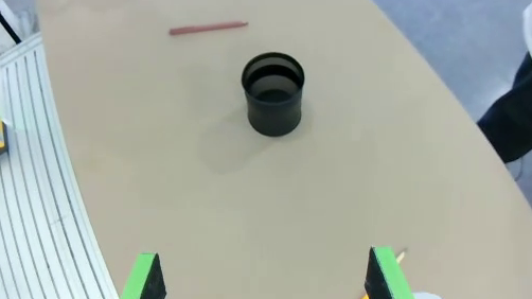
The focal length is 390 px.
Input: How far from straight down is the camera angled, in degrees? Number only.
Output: 23
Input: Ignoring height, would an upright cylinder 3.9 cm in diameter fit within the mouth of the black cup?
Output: Yes
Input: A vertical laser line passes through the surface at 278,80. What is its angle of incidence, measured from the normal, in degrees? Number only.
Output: 84
